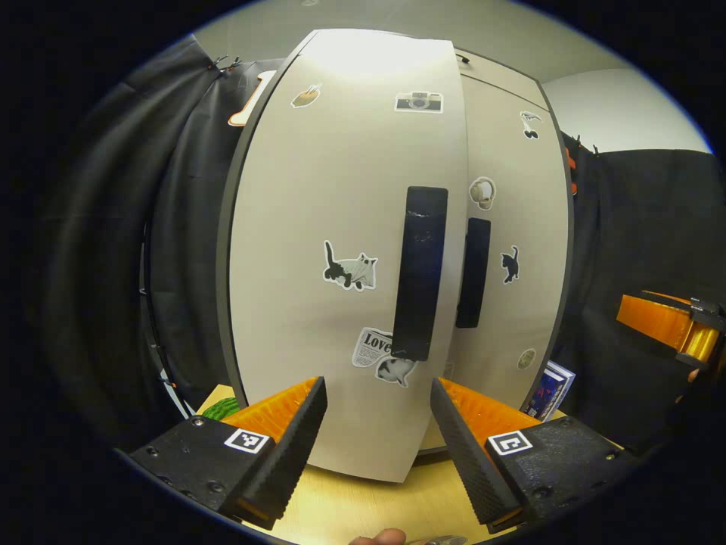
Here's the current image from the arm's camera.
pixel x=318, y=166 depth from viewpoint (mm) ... 175
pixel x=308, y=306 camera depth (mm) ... 187
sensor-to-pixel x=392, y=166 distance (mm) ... 164
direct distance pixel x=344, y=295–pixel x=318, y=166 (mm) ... 118
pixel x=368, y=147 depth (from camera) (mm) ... 166
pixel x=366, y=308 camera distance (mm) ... 178
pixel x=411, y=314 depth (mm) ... 170
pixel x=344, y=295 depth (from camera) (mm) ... 181
